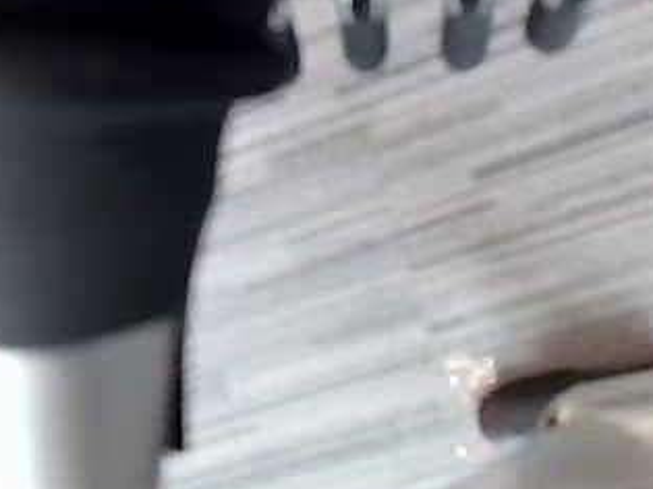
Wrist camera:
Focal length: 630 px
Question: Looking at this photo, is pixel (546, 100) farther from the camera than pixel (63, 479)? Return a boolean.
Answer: true

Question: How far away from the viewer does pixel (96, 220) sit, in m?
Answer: 0.05 metres

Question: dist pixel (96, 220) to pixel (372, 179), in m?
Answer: 0.56 metres

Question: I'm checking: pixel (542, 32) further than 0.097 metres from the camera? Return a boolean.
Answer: true

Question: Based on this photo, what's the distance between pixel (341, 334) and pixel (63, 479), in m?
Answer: 0.53 metres

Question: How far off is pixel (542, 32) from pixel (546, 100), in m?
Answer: 0.39 metres

